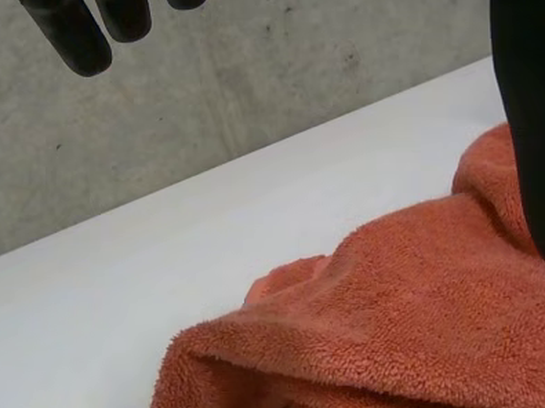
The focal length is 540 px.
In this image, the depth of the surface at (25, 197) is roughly 67.8 cm.
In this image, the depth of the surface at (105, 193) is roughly 71.2 cm.
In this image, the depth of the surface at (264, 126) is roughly 77.1 cm.
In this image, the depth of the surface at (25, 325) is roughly 49.3 cm.
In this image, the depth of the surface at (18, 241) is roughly 69.0 cm.
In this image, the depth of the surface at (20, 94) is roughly 64.2 cm.
